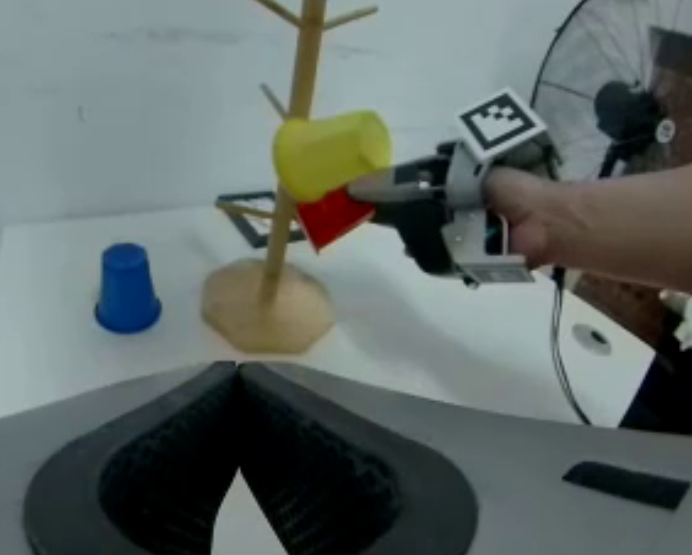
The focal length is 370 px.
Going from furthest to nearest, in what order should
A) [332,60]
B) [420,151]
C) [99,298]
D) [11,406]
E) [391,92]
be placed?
[420,151] → [391,92] → [332,60] → [99,298] → [11,406]

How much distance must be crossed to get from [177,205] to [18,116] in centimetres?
29.2

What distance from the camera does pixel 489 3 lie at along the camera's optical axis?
0.76 m

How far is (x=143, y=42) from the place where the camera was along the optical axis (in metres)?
0.38

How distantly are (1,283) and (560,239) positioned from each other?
57.7cm

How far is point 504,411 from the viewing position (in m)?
0.41

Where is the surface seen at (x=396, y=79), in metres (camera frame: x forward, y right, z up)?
(0.708, 0.121, 0.393)

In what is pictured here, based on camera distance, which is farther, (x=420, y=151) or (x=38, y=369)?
(x=420, y=151)

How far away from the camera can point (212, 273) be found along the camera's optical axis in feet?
1.47

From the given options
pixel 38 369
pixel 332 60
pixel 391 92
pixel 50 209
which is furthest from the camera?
pixel 391 92

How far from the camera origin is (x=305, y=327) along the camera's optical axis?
16.79 inches

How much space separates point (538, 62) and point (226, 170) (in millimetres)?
1032

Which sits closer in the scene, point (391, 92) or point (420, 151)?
point (391, 92)

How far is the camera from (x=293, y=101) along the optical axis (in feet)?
1.01

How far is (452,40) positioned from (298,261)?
0.63m

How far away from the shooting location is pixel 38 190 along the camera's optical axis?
0.40 metres

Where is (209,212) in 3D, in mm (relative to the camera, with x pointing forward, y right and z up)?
(582, -223, 104)

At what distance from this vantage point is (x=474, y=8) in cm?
74.0

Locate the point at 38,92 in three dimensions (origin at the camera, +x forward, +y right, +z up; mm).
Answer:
(331, -396, 232)

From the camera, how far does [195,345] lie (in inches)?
14.50

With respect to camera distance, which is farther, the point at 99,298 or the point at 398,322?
the point at 398,322

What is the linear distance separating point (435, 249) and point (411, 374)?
140 millimetres

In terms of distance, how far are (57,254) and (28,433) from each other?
0.46m
